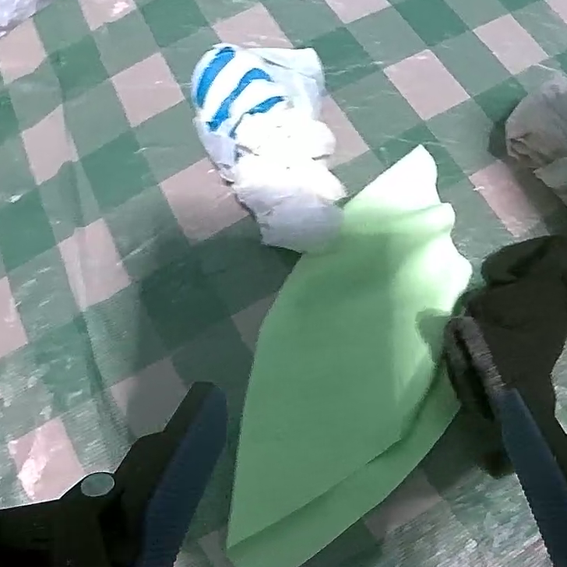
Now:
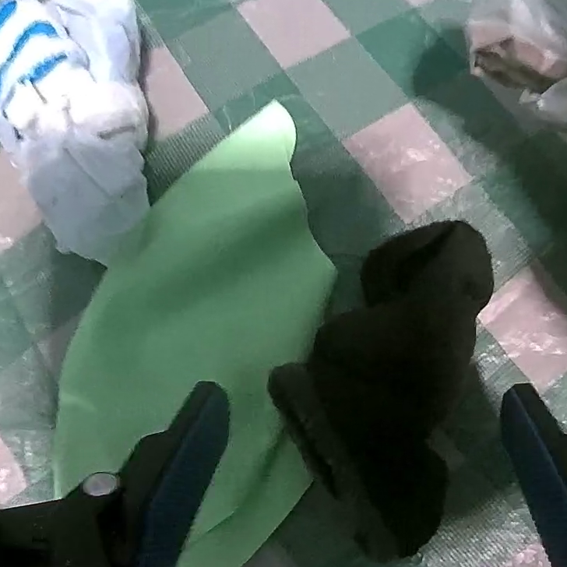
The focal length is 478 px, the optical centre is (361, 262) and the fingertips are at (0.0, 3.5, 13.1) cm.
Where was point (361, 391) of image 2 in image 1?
[494, 350]
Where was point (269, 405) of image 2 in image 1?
[429, 361]
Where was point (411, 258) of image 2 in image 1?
[522, 260]
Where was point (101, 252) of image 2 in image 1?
[311, 244]
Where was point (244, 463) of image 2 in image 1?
[404, 406]
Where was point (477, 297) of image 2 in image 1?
out of view
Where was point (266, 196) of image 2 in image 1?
[420, 214]
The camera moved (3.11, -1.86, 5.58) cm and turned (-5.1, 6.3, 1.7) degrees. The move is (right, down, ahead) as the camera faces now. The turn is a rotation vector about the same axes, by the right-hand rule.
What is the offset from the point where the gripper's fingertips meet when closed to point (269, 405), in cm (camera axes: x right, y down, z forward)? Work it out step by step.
In image 1: (429, 361)
Lens distortion: small
Corrected for the turn = (429, 361) rotated by (5.1, -6.3, -1.7) degrees = (378, 315)
Shift in x = 378 − 269 = 109 px
Pixels from centre = 378 − 361 = 17 px
Depth = (focal length × move right − pixels from centre × move ahead) / shift = (478 × 3.11 − 17 × 5.58) / 109 = (1486.58 − 94.86) / 109 = 1391.72 / 109 = 12.8 cm
Right of the camera ≈ -2.6 cm
Down from the camera ≈ 4.0 cm
From the fingertips = (right, down, depth) − fingertips = (-2.6, 4.0, 12.8) − (0.0, 3.5, 13.1) = (-2.6, 0.5, -0.3) cm
Is that point where the fingertips would close? maybe
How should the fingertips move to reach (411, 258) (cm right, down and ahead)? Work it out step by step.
In image 1: (522, 260)
Lens distortion: too large to triangulate
Depth by eye ≈ 13.2 cm
Right of the camera = (x − centre x) × depth / focal length = (411 − 361) × 13.2 / 478 = 1.4 cm
Down from the camera = (y − centre y) × depth / focal length = (258 − 262) × 13.2 / 478 = -0.1 cm
From the fingertips = (right, down, depth) − fingertips = (1.4, -0.1, 13.2) − (0.0, 3.5, 13.1) = (1.4, -3.6, 0.1) cm
Is that point where the fingertips would close? no
